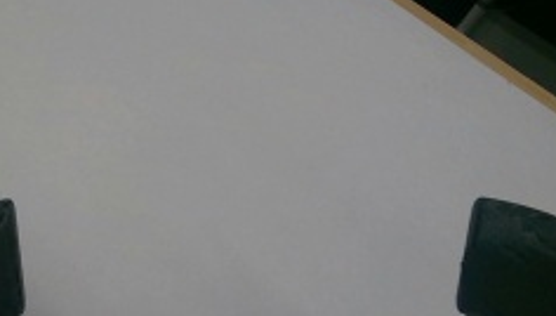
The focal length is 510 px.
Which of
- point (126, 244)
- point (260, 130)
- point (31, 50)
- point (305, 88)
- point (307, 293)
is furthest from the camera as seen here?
point (305, 88)

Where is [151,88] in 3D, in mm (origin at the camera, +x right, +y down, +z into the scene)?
(-57, -31, 228)

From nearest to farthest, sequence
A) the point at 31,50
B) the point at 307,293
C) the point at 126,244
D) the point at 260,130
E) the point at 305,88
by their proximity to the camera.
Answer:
the point at 126,244 < the point at 307,293 < the point at 31,50 < the point at 260,130 < the point at 305,88

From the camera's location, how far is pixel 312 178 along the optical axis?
0.233 metres

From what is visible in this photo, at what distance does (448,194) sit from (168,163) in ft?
0.488

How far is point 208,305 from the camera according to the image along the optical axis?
0.162 m

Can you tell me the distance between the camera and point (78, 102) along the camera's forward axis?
20.0 centimetres

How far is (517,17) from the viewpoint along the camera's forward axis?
1.622 metres

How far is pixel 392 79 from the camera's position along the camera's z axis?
1.120ft

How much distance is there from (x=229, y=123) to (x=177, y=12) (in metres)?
0.089

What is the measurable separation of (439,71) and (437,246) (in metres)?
0.177

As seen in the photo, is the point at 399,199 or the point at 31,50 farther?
the point at 399,199

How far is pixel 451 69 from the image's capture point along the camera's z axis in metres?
0.393

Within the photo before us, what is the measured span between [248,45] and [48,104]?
13.1 centimetres

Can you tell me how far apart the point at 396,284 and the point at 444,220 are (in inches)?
2.33

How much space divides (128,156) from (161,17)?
0.367 ft

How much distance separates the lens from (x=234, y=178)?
210 millimetres

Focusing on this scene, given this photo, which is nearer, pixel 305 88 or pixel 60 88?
pixel 60 88

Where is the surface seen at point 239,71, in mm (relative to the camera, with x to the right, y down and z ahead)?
(-21, -44, 268)

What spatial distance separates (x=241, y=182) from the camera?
21.0cm

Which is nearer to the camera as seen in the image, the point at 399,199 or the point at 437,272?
the point at 437,272

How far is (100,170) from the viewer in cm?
18.0

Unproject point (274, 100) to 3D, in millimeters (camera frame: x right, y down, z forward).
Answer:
(-3, -29, 265)
